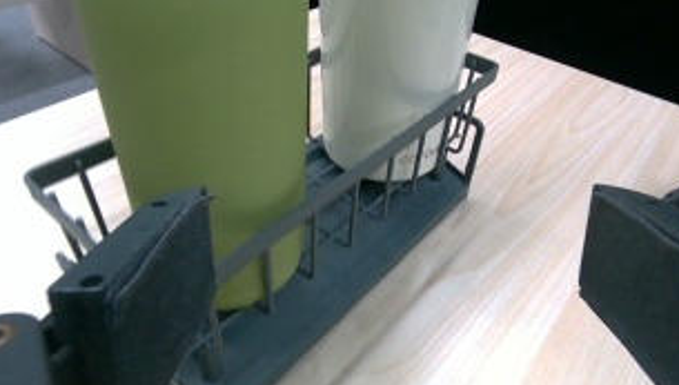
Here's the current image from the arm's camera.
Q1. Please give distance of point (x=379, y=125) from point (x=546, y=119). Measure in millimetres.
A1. approx. 247 mm

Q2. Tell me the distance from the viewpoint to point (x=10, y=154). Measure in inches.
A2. approx. 14.4 in

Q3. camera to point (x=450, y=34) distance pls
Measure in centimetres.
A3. approx. 23.0 cm

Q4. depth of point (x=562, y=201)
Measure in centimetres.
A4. approx. 35.1 cm

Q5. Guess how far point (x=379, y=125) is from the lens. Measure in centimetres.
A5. approx. 25.6 cm

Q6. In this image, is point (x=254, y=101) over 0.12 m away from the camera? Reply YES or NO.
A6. YES

